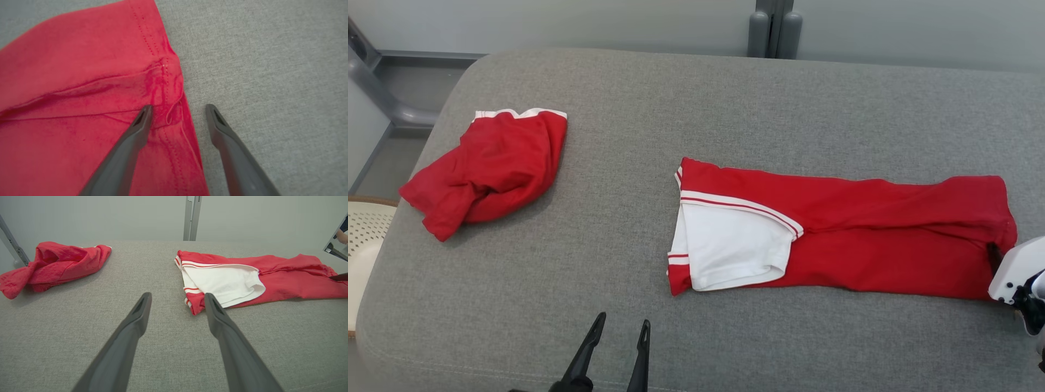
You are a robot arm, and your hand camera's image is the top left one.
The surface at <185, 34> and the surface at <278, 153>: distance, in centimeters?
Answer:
roughly 11.5 centimeters
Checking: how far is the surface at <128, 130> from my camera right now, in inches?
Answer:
Roughly 3.1 inches.
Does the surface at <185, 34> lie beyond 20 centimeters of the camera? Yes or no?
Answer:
no
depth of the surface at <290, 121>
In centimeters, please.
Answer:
The depth is 9.5 centimeters.
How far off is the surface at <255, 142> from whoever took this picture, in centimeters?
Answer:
9.2 centimeters, roughly.
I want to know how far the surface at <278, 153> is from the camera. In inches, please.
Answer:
Around 3.5 inches.
